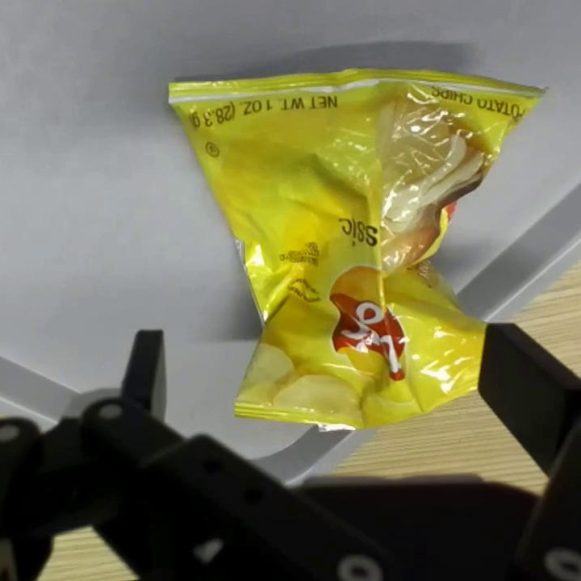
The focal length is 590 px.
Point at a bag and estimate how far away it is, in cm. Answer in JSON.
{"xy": [311, 185], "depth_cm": 22.9}
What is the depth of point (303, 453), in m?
0.341
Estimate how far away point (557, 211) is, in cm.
27.0
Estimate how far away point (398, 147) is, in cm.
21.4
